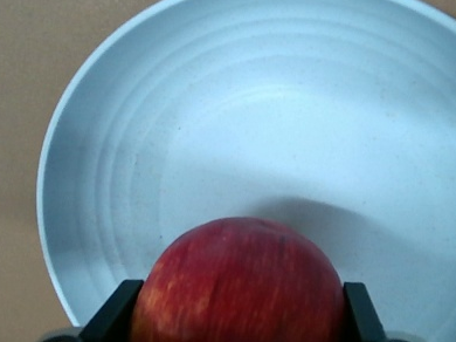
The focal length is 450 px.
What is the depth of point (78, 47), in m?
0.185
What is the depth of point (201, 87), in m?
0.171
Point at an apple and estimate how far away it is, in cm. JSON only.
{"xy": [240, 309], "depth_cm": 12.0}
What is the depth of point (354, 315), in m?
0.133
